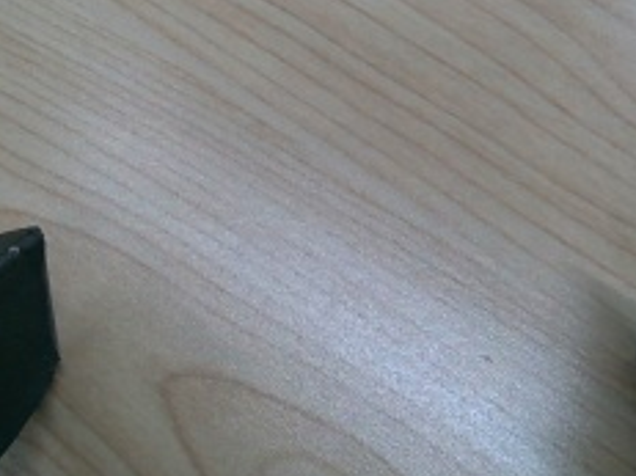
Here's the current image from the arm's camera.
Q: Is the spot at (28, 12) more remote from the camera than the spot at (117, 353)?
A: yes
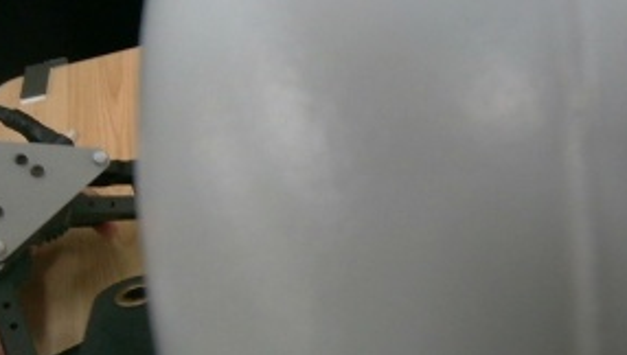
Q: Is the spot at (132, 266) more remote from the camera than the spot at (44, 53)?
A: no
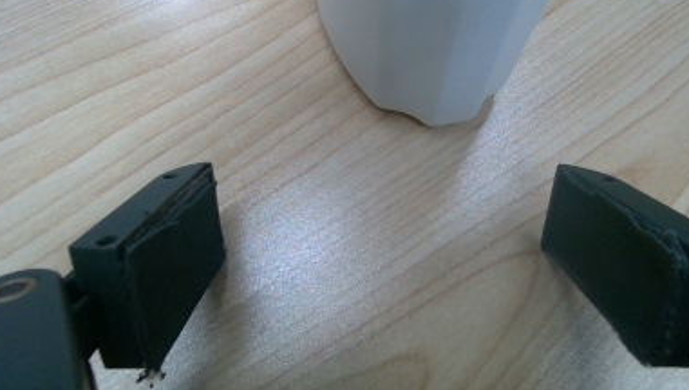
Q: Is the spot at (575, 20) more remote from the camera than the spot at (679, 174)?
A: yes
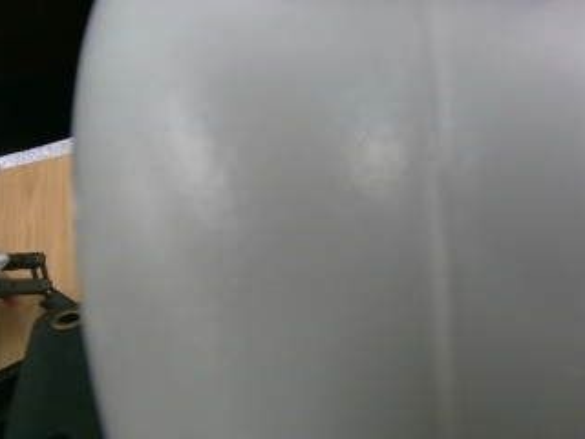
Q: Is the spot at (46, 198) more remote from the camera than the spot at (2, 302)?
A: yes
